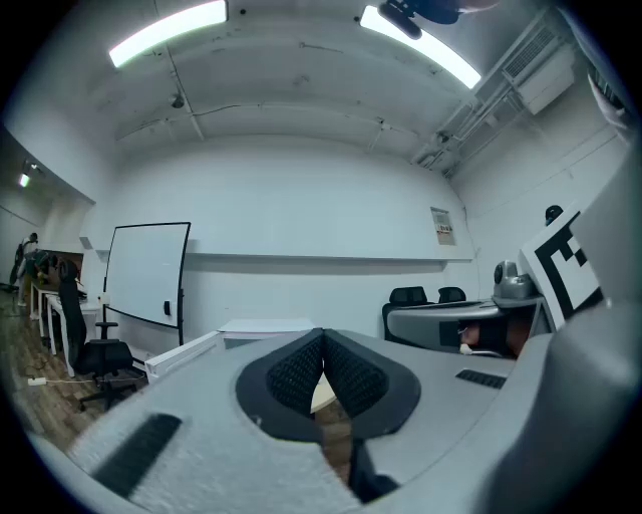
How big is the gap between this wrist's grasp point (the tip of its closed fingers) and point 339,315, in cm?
137.9

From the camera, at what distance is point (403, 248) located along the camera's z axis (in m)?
1.54

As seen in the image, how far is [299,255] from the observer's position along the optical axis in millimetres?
1301

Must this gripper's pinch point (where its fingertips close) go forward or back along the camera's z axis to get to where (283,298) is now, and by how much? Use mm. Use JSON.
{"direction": "forward", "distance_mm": 1212}

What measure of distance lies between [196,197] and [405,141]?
269.4 cm

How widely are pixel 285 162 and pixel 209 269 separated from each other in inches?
54.37

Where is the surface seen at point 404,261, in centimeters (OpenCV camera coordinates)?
(95.6, 6.8, 161.8)

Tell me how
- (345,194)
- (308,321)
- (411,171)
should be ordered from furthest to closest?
(411,171) → (345,194) → (308,321)

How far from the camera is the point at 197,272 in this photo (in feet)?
3.98

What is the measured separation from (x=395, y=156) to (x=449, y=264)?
181.2cm

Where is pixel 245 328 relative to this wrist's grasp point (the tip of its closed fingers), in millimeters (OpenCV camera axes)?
(-343, 267, 473)

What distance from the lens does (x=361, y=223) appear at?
1498mm

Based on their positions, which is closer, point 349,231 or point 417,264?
point 349,231

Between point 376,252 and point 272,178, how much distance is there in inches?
51.72

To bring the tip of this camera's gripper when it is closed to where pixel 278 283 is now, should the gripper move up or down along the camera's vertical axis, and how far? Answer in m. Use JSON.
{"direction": "down", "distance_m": 0.204}

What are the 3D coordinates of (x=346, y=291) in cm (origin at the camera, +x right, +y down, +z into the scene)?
(24.1, 35.2, 144.2)

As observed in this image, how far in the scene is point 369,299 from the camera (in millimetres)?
1467

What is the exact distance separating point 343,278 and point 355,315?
38.7 cm

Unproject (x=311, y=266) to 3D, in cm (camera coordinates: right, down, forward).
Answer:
(-10.0, 10.4, 143.5)

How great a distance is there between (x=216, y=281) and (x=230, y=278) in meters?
0.14

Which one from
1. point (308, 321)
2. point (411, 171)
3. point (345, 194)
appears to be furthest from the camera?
point (411, 171)

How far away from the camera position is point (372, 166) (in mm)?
1758

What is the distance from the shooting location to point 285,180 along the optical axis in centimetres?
145.2

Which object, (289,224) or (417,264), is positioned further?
(417,264)

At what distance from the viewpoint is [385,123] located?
4.517 ft

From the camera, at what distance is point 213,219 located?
122.3 cm
